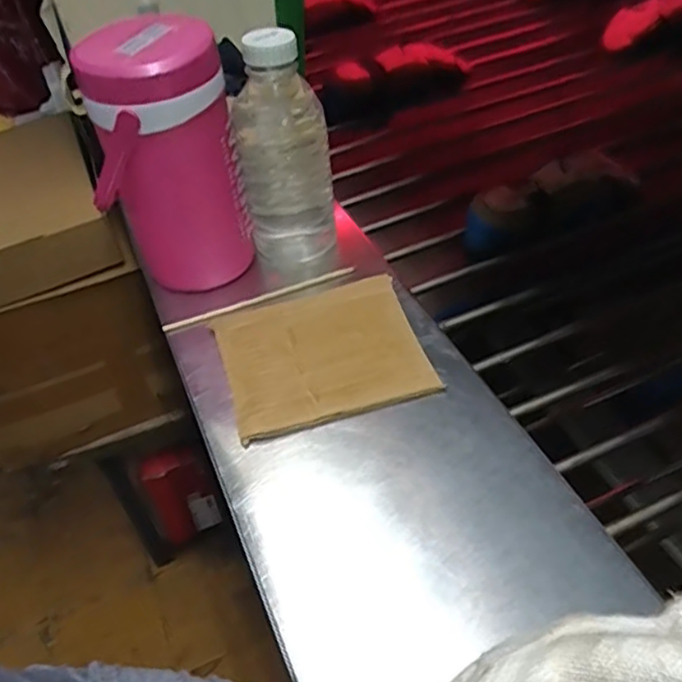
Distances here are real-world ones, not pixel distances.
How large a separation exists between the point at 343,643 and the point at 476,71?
93.4cm

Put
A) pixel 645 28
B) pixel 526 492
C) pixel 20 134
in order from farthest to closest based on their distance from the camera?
pixel 645 28 → pixel 20 134 → pixel 526 492

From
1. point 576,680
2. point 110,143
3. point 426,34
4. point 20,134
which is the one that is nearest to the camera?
point 576,680

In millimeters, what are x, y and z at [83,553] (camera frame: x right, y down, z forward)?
(-546, 451, 1369)

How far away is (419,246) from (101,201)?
0.357m

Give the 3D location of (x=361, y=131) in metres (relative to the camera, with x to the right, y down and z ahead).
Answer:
(0.031, -0.311, 0.960)

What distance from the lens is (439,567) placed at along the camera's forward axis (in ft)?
1.471

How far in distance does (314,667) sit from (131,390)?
659 millimetres

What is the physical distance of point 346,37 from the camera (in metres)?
1.243

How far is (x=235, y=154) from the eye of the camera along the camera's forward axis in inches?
24.03

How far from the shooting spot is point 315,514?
0.480m

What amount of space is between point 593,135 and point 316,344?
0.655 meters

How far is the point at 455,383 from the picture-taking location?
1.844ft

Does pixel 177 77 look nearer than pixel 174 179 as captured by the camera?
Yes

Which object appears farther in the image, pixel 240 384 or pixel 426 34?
pixel 426 34

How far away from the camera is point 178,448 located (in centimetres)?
110.4

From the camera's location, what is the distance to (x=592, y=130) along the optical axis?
999 millimetres

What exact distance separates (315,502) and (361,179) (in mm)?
517

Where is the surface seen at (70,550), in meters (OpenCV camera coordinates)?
(-0.580, 0.448, 1.383)

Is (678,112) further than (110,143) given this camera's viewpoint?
Yes

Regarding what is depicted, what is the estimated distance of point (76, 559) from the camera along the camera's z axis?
1359 millimetres

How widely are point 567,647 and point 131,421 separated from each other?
89.5 cm

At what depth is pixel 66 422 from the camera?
0.973 metres
